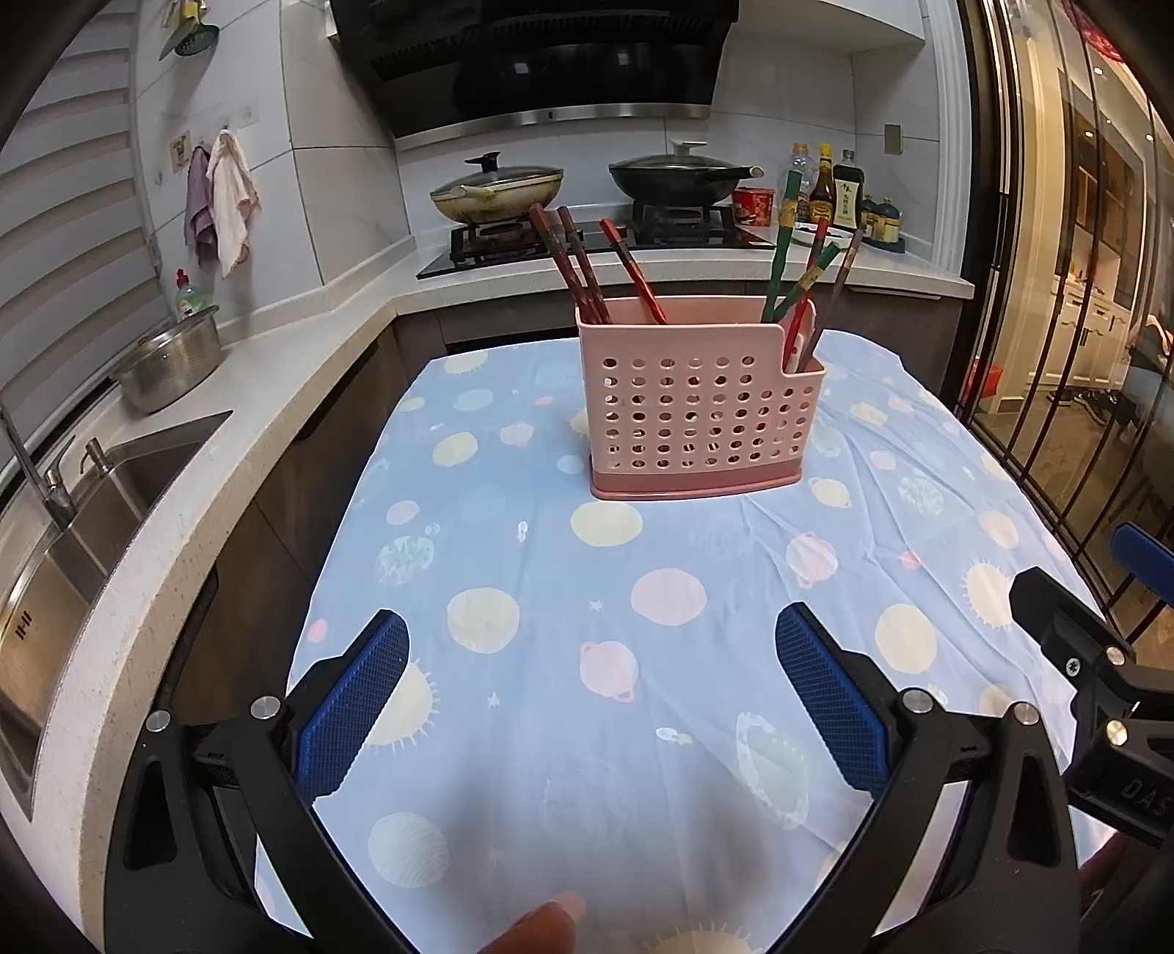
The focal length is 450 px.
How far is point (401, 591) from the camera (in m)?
0.302
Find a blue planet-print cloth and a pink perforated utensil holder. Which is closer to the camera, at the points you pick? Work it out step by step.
Blue planet-print cloth: at (646, 610), depth ≈ 28.1 cm
Pink perforated utensil holder: at (698, 412), depth ≈ 31.2 cm
Depths: 28.1 < 31.2
Closer: blue planet-print cloth
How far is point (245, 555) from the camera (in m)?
0.364
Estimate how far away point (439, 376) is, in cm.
56.2
